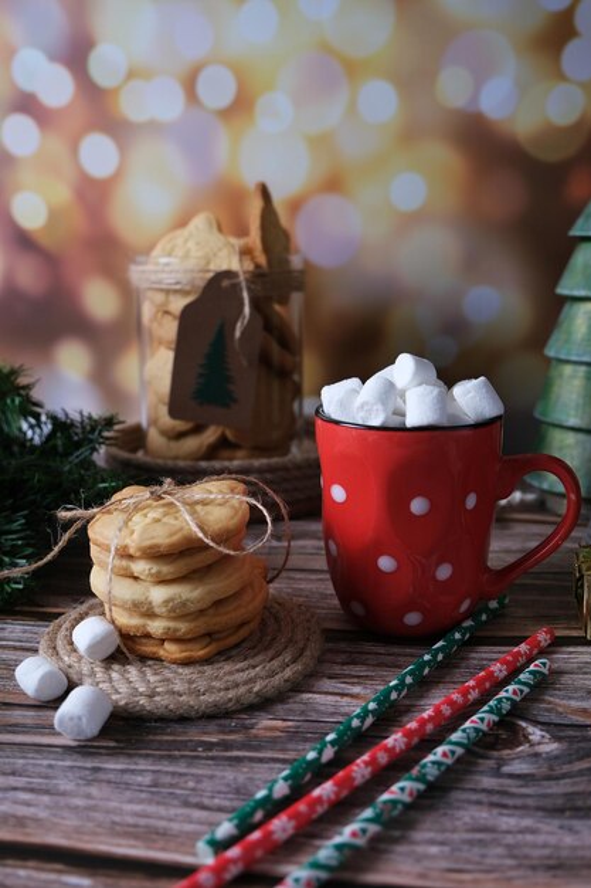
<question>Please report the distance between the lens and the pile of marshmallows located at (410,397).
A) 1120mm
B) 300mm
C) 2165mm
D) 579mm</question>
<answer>D) 579mm</answer>
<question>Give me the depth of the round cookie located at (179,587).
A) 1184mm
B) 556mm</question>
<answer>B) 556mm</answer>
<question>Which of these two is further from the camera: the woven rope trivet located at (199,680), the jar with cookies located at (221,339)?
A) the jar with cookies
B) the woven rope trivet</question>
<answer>A) the jar with cookies</answer>
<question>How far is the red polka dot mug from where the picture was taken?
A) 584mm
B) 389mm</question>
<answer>A) 584mm</answer>
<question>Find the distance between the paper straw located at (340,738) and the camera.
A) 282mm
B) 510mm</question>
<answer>B) 510mm</answer>
